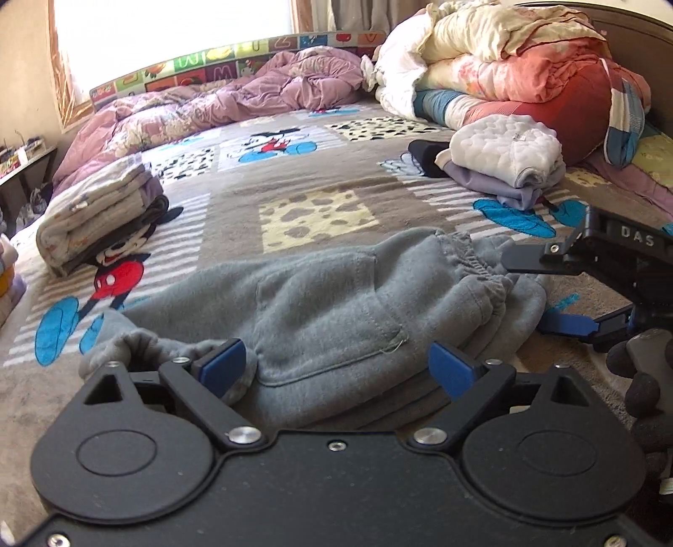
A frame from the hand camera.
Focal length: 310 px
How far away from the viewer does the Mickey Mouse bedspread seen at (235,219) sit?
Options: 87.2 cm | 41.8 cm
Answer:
41.8 cm
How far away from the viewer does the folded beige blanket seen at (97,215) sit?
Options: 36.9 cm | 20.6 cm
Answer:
36.9 cm
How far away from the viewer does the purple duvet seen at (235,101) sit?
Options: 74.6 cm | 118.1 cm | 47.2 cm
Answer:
118.1 cm
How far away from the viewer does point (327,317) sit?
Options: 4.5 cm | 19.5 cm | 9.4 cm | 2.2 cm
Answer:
19.5 cm
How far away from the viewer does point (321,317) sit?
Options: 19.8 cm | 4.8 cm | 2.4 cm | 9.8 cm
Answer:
19.8 cm
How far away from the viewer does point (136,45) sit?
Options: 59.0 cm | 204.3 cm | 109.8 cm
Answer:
109.8 cm
